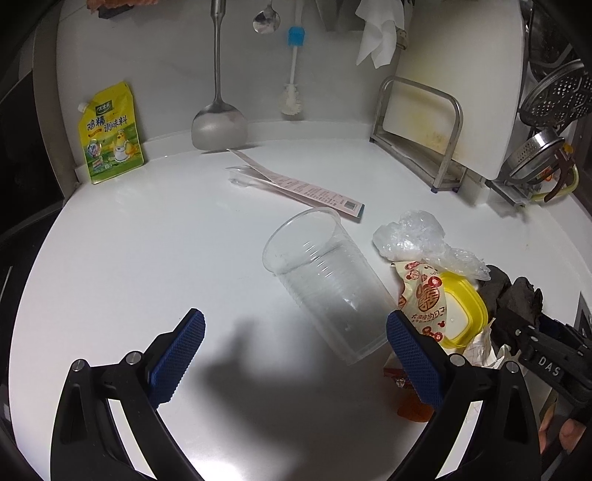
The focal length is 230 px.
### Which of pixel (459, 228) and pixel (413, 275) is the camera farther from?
pixel (459, 228)

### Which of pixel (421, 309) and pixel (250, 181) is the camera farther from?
pixel (250, 181)

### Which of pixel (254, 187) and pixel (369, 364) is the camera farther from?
pixel (254, 187)

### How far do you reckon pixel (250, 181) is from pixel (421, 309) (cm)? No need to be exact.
26 cm

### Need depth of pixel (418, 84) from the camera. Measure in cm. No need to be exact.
27 cm

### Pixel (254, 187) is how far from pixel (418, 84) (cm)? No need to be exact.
33 cm

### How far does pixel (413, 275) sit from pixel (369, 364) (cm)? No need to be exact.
8 cm

